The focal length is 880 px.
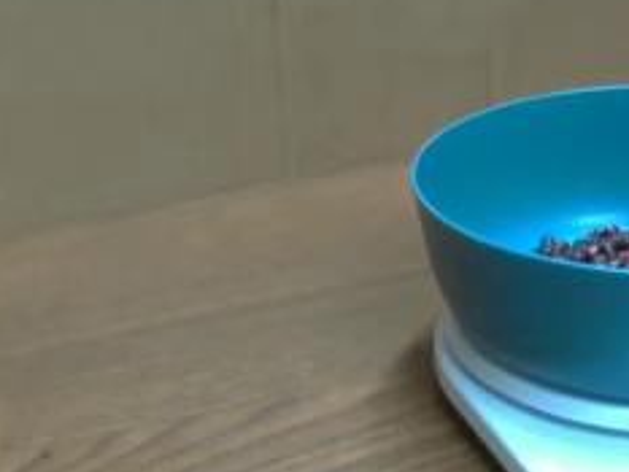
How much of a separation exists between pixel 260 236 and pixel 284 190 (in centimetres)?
7.2

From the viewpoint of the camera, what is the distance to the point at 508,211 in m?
0.421

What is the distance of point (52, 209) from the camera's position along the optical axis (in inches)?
23.47

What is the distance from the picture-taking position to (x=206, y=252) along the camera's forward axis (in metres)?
0.543

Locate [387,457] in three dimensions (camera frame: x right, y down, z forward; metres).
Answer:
(0.029, 0.091, 0.363)

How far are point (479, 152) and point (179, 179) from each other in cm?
26.6

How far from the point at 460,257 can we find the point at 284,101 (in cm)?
31.6

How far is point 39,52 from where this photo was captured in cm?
55.2

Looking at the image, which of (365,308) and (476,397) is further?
(365,308)

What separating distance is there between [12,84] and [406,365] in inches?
12.41

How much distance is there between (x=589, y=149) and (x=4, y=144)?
1.170 ft

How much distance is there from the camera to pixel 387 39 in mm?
617

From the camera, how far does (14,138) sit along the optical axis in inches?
22.41

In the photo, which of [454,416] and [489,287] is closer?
[489,287]

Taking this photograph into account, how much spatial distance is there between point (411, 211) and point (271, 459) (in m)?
0.245

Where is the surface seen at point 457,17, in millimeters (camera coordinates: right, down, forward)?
(91, -143, 626)

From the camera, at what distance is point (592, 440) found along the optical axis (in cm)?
33.1

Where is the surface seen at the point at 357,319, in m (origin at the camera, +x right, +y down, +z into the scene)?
(0.021, 0.044, 0.462)

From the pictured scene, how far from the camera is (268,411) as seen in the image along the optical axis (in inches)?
15.50

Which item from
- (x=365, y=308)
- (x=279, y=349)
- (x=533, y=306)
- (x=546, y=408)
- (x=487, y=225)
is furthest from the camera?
(x=365, y=308)

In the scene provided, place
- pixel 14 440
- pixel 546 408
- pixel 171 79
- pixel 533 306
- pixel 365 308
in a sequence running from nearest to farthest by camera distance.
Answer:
pixel 533 306 < pixel 546 408 < pixel 14 440 < pixel 365 308 < pixel 171 79

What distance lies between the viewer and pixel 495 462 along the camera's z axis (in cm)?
35.7

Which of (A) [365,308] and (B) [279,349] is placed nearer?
(B) [279,349]
